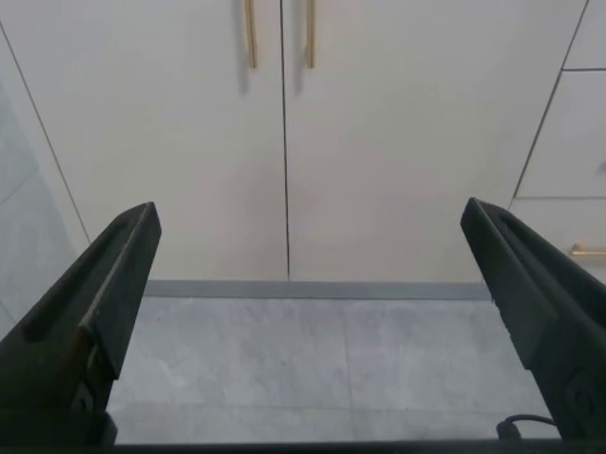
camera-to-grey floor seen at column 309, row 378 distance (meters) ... 0.81
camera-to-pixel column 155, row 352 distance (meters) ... 0.83
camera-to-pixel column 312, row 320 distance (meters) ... 0.92
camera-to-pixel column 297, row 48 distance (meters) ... 0.58
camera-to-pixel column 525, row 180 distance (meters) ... 0.74
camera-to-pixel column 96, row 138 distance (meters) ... 0.64
